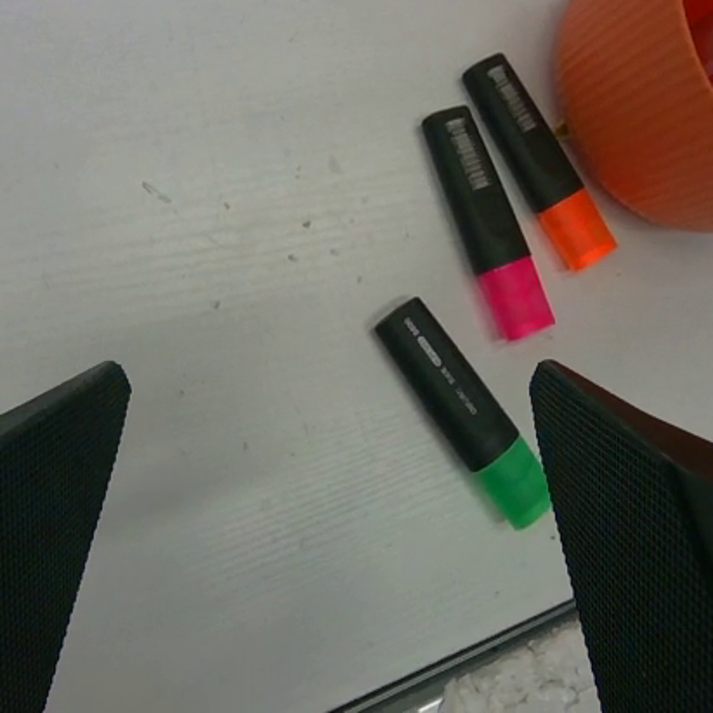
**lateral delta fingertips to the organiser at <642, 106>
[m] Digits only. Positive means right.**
0.120

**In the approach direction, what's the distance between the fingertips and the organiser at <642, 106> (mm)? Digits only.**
149

